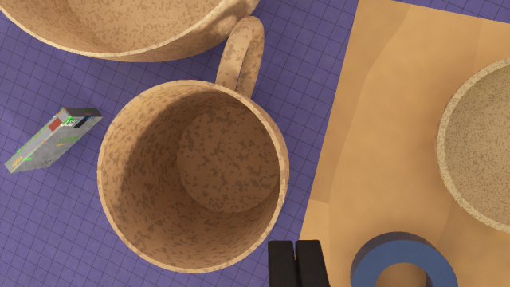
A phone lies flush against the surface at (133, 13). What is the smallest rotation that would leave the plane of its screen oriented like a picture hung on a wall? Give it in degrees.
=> 90
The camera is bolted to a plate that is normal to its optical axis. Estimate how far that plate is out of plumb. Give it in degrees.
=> 81
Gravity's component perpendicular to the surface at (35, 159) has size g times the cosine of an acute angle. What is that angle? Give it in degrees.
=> 90
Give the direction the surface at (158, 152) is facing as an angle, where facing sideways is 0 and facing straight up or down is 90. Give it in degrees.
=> 8
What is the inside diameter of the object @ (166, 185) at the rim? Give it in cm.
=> 8.1
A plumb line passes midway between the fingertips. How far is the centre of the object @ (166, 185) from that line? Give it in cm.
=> 5.3
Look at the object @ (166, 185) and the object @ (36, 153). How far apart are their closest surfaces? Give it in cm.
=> 4.7
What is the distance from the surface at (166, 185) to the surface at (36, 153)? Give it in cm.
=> 7.9
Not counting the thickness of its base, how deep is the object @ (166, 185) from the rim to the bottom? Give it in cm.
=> 8.5
